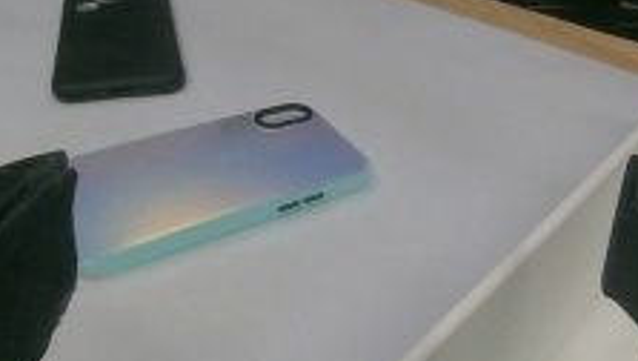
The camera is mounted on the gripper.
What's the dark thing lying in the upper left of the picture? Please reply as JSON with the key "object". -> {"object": "black phone case"}
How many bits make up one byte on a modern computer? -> Eight bits
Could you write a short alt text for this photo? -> Two phone cases lie on a pale surface, with dark gripper fingers at the edges of the view.
How much deeper does pixel (570, 93) sit in the image than the gradient phone case @ (218, 190)? Tell me briefly. -> Around 9.6 centimetres deeper.
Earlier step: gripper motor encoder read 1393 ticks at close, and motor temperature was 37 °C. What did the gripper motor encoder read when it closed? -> The gripper motor encoder read 1393 ticks at close.
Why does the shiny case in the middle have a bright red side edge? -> Its side edge is mint green, not red.
